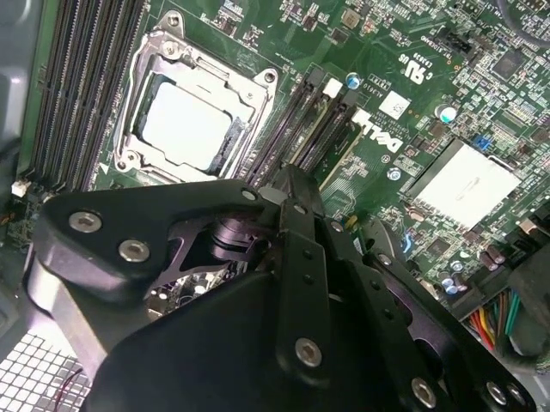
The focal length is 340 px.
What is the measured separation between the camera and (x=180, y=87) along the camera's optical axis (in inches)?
7.21

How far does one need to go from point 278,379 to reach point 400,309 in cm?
6.5

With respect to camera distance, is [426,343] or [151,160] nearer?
[426,343]

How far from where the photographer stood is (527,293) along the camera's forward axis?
0.193 m

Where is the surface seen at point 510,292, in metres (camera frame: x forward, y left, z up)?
(0.215, -0.151, -0.057)

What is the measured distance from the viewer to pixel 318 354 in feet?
0.217

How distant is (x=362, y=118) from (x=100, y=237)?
0.449 feet

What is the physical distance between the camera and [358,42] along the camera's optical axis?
0.562ft

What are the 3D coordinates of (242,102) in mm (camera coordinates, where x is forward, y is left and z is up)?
(186, 17, 55)

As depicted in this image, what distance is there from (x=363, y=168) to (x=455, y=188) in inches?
2.12

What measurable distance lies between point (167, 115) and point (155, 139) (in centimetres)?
1.7

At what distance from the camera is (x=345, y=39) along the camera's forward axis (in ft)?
0.560

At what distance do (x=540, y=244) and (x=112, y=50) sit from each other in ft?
0.890

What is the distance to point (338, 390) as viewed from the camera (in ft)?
0.215

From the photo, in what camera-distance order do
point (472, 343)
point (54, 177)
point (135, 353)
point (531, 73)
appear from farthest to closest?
point (54, 177) → point (531, 73) → point (472, 343) → point (135, 353)

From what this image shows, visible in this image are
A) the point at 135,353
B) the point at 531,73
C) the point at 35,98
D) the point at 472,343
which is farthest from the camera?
the point at 35,98

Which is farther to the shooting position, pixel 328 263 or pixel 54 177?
pixel 54 177

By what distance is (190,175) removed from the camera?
0.211 meters

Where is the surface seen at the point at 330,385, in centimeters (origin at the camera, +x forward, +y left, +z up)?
(6.3, -1.1, -3.4)

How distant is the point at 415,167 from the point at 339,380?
0.164 m

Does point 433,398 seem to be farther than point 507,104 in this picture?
No

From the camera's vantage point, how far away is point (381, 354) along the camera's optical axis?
2.88 inches

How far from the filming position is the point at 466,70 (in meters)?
0.175
